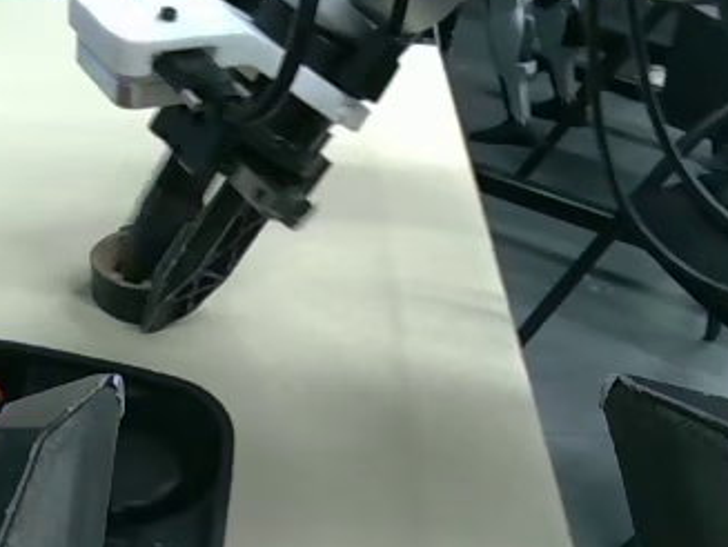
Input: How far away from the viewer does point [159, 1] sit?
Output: Roughly 28.0 centimeters.
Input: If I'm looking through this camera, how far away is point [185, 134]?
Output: Roughly 29.6 centimeters.
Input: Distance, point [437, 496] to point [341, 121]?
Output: Roughly 13.1 centimeters.
